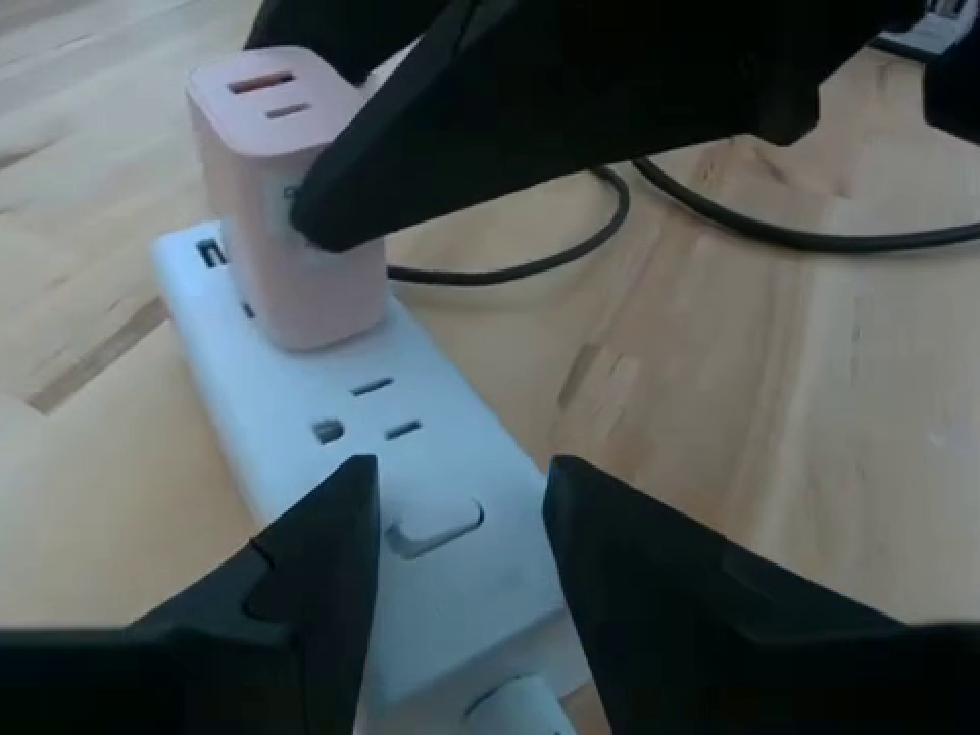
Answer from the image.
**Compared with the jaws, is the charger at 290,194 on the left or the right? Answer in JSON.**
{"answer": "left"}

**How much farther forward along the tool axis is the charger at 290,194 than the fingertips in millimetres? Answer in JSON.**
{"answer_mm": 21}

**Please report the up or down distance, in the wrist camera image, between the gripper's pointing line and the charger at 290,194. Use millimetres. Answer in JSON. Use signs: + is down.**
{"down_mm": -45}

